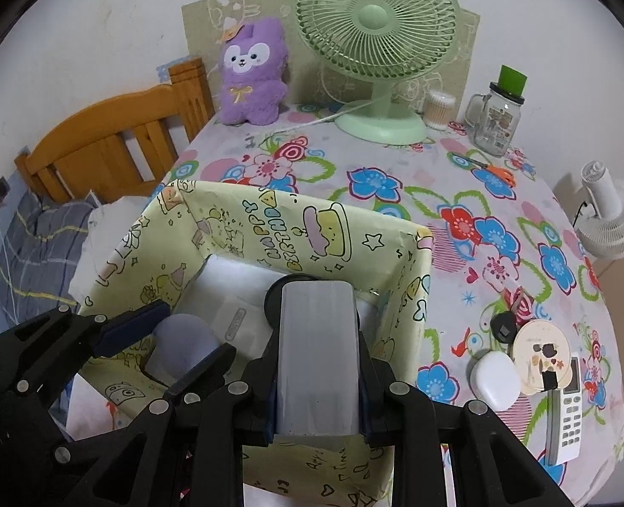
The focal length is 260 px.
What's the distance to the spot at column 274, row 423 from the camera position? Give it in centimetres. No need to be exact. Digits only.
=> 7
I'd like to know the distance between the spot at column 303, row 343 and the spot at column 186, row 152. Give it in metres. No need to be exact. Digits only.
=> 0.44
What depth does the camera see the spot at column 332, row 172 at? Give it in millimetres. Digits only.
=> 337
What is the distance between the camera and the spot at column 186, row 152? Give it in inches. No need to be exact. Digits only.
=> 16
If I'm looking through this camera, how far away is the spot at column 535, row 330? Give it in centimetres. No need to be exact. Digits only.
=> 18
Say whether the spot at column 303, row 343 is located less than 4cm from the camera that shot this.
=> No
